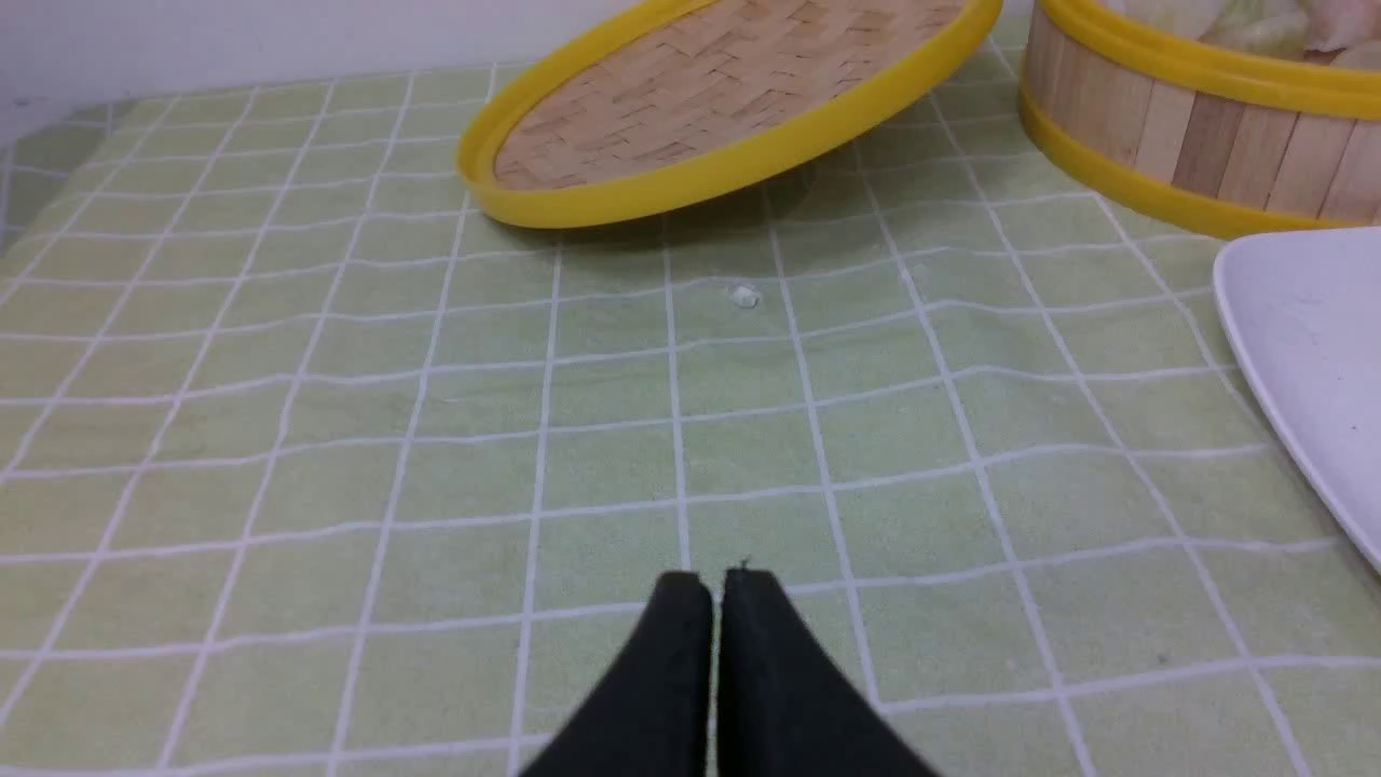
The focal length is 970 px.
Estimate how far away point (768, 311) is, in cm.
38.5
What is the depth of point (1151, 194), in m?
0.41
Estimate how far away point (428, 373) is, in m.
0.37
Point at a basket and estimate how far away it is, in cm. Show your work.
Pixel: (1225, 138)
Edge pixels: (1179, 225), (1224, 50)
Apparent size = √((1224 - 1179)² + (225 - 50)²) = 181 px
Real size ≈ 7.1 cm
Distance = focal length · real size / apparent size = 970 · 7.1 / 181 = 38.0 cm
